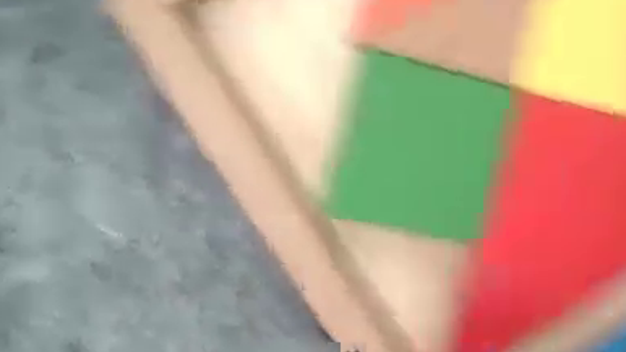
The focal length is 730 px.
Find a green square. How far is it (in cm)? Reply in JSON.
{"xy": [422, 138], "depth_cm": 16.0}
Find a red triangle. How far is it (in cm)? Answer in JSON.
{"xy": [597, 190], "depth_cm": 16.6}
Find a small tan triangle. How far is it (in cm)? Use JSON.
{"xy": [467, 33], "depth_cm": 15.8}
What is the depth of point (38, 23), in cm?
15.5
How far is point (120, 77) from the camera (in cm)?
15.9
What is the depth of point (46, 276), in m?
0.162
